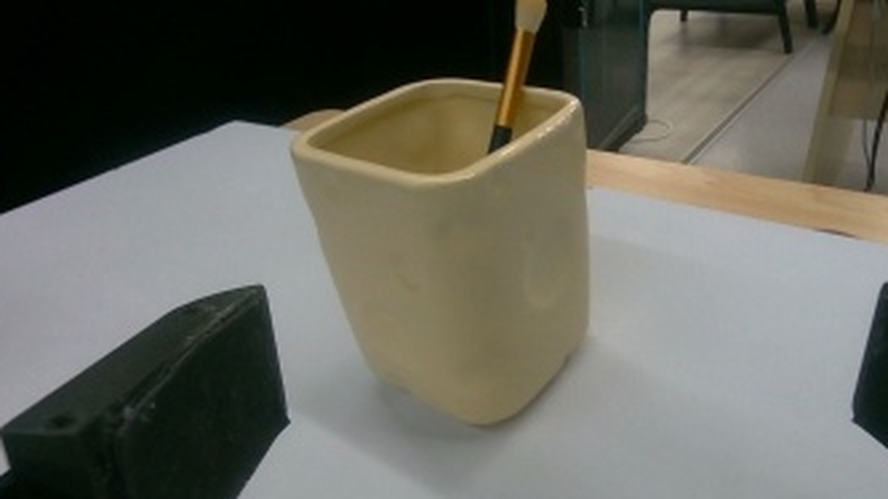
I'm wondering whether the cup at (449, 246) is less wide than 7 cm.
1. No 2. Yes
1
